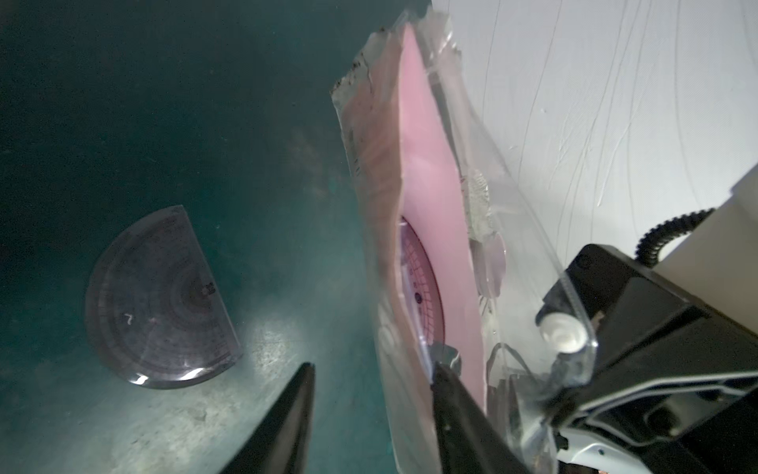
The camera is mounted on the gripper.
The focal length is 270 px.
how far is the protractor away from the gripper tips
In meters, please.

approx 0.125 m

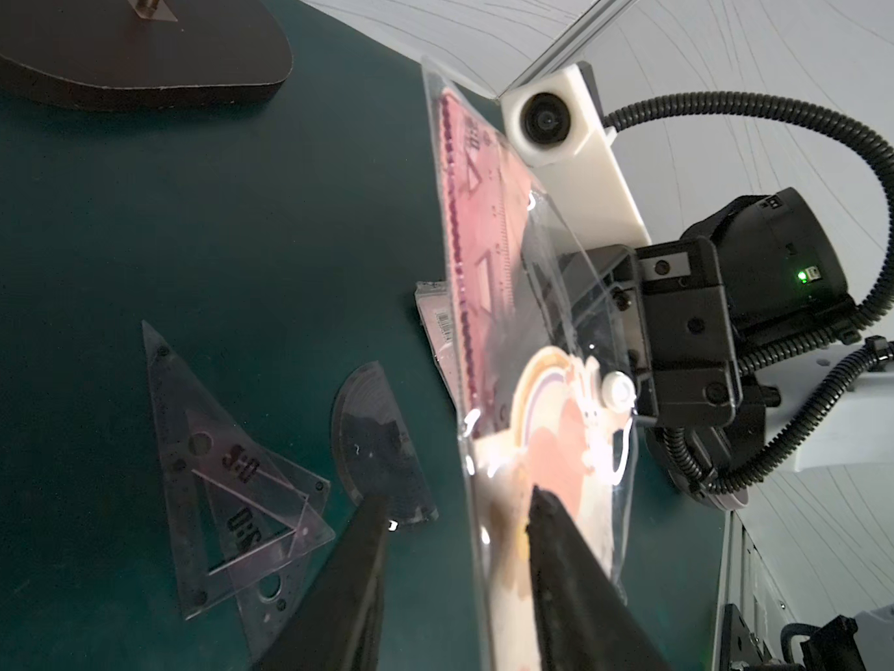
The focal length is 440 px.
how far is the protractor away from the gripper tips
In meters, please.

approx 0.180 m

